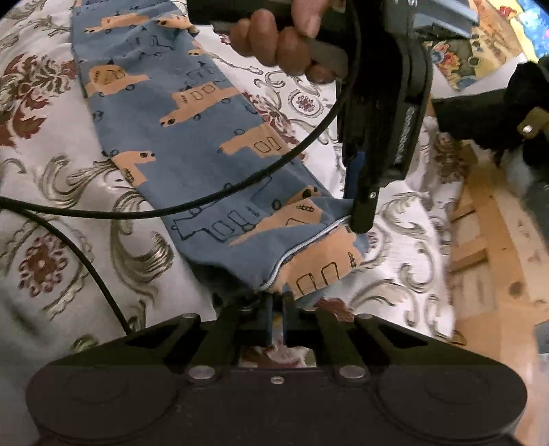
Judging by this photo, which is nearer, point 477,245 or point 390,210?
point 390,210

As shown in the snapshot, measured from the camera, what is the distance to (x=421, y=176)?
1.678 feet

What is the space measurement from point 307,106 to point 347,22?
318 mm

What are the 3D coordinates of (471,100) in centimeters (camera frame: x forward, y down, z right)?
(41.3, -32.6, 45.5)

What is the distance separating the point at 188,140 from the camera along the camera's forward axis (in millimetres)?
223

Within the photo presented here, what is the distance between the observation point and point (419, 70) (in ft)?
0.303

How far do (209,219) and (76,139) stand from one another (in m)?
0.147

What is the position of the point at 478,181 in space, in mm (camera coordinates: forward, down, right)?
(525, -151, 534)

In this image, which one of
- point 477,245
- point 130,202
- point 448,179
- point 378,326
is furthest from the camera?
point 448,179

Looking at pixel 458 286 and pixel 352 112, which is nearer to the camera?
pixel 352 112

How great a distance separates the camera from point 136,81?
0.212 m

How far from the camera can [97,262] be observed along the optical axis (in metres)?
0.134

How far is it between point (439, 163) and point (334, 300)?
0.562 metres

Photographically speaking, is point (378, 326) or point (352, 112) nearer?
point (378, 326)

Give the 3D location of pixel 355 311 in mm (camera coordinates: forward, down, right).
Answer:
(198, 60, 62)

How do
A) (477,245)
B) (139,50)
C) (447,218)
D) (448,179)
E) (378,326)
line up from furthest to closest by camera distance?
(448,179) → (447,218) → (477,245) → (139,50) → (378,326)

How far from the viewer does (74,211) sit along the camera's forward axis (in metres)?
0.135

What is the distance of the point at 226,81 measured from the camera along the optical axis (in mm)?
268

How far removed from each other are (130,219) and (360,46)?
0.602 feet

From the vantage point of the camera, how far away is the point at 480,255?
366mm

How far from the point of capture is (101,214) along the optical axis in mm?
143

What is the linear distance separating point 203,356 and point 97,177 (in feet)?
0.562

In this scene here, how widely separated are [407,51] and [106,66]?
0.952ft
